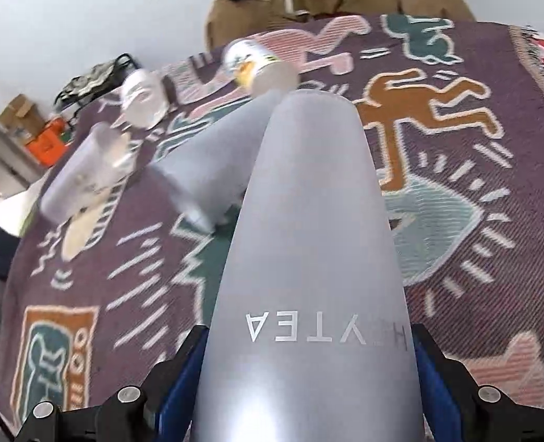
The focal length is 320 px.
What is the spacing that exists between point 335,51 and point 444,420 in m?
0.465

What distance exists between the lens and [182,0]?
1397 millimetres

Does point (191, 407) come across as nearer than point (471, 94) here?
Yes

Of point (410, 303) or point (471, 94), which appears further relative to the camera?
point (471, 94)

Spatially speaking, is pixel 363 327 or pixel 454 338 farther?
pixel 454 338

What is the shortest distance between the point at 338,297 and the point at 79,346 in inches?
13.23

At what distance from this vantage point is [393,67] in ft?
1.190

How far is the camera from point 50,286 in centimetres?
36.5

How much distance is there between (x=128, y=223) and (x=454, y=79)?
432 mm

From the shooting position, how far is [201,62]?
474mm

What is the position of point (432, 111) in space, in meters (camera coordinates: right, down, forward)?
(0.169, -0.121, 0.302)

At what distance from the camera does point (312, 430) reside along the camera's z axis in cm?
6.2

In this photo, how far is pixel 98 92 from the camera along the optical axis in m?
1.701

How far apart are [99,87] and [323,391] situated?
206.8 cm

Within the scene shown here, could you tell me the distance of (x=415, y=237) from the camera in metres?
0.238

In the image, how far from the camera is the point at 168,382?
7.6 cm

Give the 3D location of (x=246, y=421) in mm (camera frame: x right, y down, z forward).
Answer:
(-7, 48, 67)
